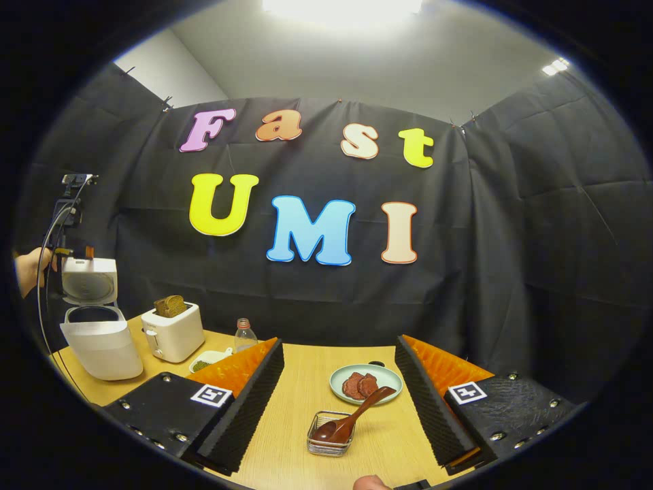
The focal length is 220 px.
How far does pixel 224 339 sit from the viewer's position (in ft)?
2.260

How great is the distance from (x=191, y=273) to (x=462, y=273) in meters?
1.215

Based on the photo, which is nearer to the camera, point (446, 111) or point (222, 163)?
point (222, 163)

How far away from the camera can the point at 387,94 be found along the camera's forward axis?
1354 millimetres

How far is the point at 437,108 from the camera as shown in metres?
1.351

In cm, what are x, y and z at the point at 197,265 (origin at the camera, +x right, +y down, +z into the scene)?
(-57.4, 9.8, 84.9)

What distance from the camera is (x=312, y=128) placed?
93.5 centimetres

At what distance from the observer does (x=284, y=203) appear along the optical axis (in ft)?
2.942

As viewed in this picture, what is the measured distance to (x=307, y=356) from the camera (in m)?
0.652

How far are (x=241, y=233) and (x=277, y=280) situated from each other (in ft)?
0.880

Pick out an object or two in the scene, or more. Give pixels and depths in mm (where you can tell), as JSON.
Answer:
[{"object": "white rice cooker", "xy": [100, 340]}, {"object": "bottle", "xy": [245, 333], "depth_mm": 460}, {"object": "wire chopstick holder", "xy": [326, 446]}, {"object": "small dish", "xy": [207, 357], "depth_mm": 528}, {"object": "wooden spoon", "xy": [354, 418]}, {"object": "white toaster", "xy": [175, 331], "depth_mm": 468}]

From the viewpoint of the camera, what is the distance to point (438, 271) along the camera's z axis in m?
0.887

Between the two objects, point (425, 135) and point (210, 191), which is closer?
point (210, 191)

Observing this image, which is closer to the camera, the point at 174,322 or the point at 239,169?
the point at 174,322

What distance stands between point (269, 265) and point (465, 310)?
0.861 metres

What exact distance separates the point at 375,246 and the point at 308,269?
298mm

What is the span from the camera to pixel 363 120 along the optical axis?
0.966m

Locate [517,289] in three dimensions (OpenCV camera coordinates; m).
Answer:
(0.707, 0.186, 0.561)
